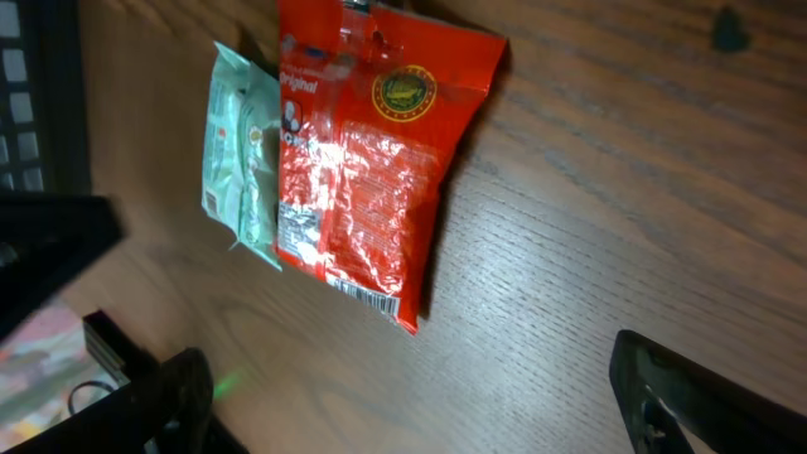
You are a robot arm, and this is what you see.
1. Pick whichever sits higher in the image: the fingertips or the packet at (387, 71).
the packet at (387, 71)
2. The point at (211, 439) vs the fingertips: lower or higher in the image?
lower
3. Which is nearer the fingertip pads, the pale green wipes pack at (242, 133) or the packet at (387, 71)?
the packet
